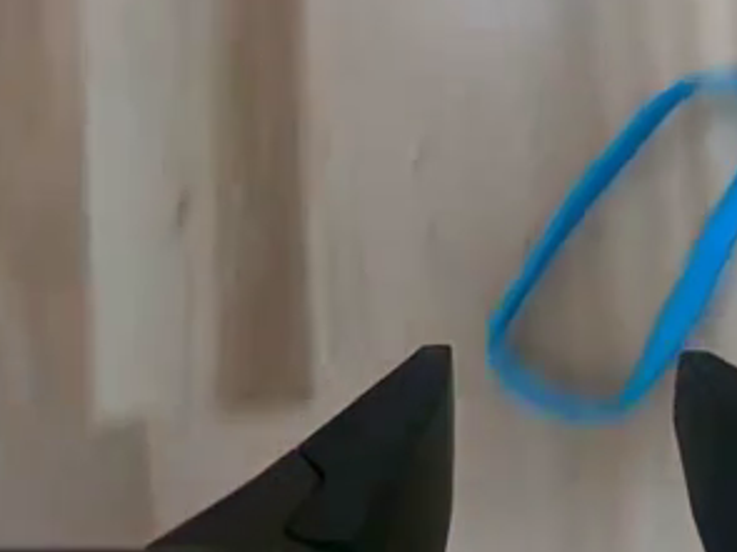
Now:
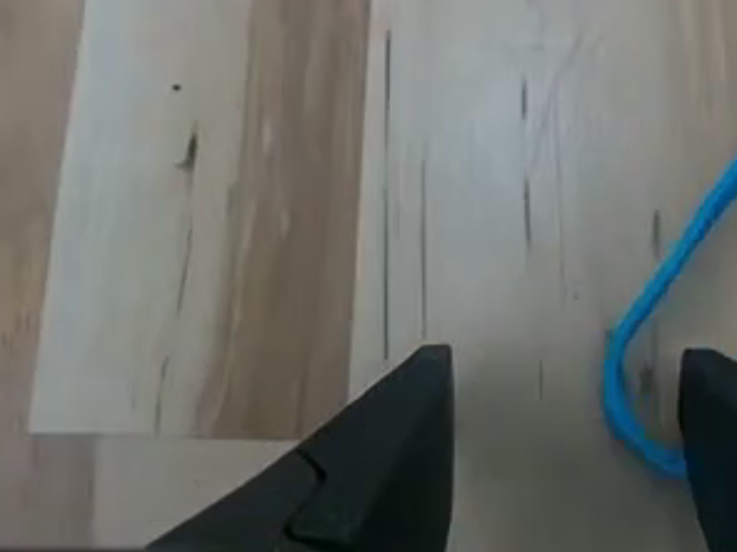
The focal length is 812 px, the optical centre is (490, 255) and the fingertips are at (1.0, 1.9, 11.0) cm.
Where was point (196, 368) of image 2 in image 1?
[208, 363]
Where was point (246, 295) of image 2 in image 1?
[237, 310]
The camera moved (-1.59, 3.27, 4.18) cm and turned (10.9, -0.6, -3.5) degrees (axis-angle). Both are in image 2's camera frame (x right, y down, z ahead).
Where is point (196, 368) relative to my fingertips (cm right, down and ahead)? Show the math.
Same point in image 1: (208, 363)
Lens distortion: small
Corrected for the turn = (208, 363) rotated by (-10.9, 0.6, 3.5) degrees = (195, 507)
Disparity in y = 507 - 368 = 139 px
Pixels from centre = 507 - 255 = 252 px
Depth = (focal length * move down - pixels from centre * move ahead) / disparity = (812 * 3.27 - 252 * 4.18) / 139 = (2655.24 - 1053.36) / 139 = 1601.88 / 139 = 11.5 cm
Right of the camera = (x - centre x) * depth / focal length = (196 - 490) * 11.5 / 812 = -4.2 cm
Down from the camera = (y - centre y) * depth / focal length = (368 - 255) * 11.5 / 812 = 1.6 cm
From the fingertips = (right, down, depth) - fingertips = (-4.2, 1.6, 11.5) - (1.0, 1.9, 11.0) = (-5.2, -0.3, 0.5) cm
Between the fingers? no
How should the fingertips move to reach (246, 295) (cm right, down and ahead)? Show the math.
Same point in image 1: (237, 310)
Lens distortion: small
Corrected for the turn = (237, 310) rotated by (-10.9, 0.6, 3.5) degrees = (231, 453)
Disparity in y = 453 - 295 = 158 px
Pixels from centre = 453 - 255 = 198 px
Depth = (focal length * move down - pixels from centre * move ahead) / disparity = (812 * 3.27 - 198 * 4.18) / 158 = (2655.24 - 827.64) / 158 = 1827.6 / 158 = 11.6 cm
Right of the camera = (x - centre x) * depth / focal length = (246 - 490) * 11.6 / 812 = -3.5 cm
Down from the camera = (y - centre y) * depth / focal length = (295 - 255) * 11.6 / 812 = 0.6 cm
From the fingertips = (right, down, depth) - fingertips = (-3.5, 0.6, 11.6) - (1.0, 1.9, 11.0) = (-4.5, -1.3, 0.6) cm
Between the fingers? maybe
